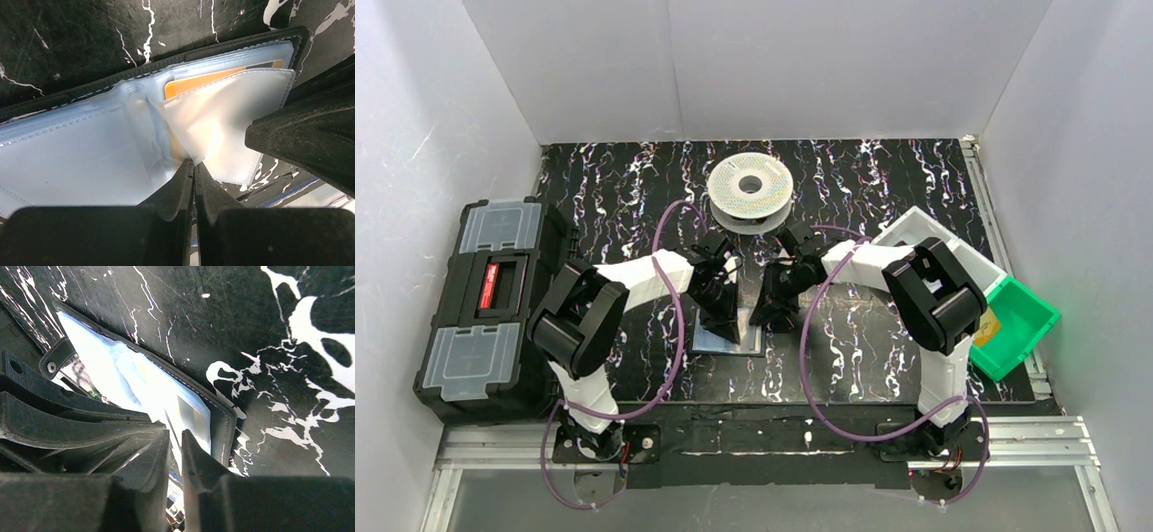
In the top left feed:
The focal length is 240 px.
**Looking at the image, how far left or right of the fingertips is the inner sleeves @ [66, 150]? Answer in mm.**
left by 47

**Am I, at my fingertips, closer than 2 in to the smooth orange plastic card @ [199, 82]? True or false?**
false

